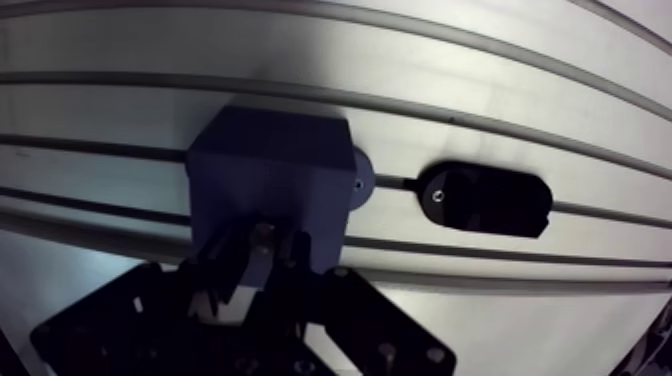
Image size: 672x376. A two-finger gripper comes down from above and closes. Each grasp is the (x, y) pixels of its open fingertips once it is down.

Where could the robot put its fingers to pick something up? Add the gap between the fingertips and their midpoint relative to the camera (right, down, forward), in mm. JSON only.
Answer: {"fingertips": [[481, 243], [489, 138]], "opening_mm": 82, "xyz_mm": [103, -2, 242]}

